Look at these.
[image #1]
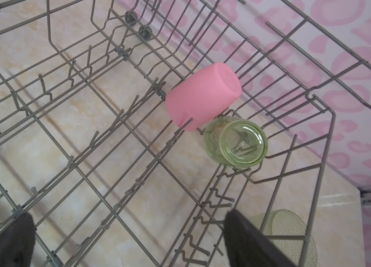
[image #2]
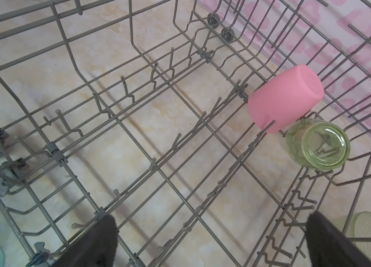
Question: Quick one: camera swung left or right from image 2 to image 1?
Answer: right

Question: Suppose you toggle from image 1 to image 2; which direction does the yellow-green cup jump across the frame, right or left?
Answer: right

